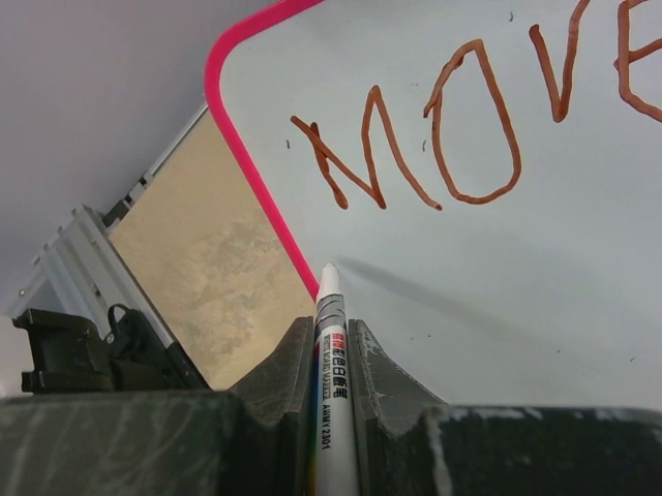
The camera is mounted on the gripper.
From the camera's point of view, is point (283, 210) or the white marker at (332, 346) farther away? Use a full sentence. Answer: Comparing how far the white marker at (332, 346) and point (283, 210) are from the camera, the farther is point (283, 210).
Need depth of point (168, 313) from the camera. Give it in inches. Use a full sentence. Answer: The distance between the lens and point (168, 313) is 18.1 inches.
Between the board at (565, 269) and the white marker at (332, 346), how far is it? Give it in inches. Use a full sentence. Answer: As the crow flies, the white marker at (332, 346) to the board at (565, 269) is 4.7 inches.
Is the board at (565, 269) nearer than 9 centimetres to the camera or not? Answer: no
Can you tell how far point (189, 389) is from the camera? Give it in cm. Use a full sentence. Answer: The depth of point (189, 389) is 40.8 centimetres.
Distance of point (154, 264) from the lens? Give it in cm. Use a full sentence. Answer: The camera sees point (154, 264) at a depth of 49.4 centimetres.
